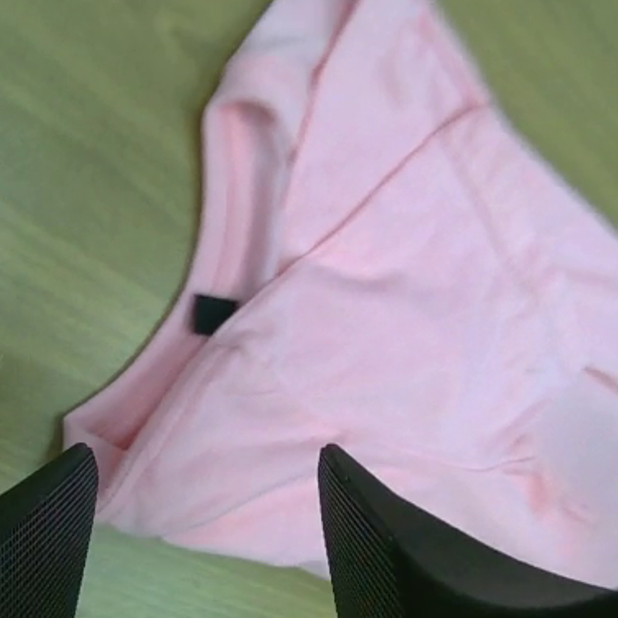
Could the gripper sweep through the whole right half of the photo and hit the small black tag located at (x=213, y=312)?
no

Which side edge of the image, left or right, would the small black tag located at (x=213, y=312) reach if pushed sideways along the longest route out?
right

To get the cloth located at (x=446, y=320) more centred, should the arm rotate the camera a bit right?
yes

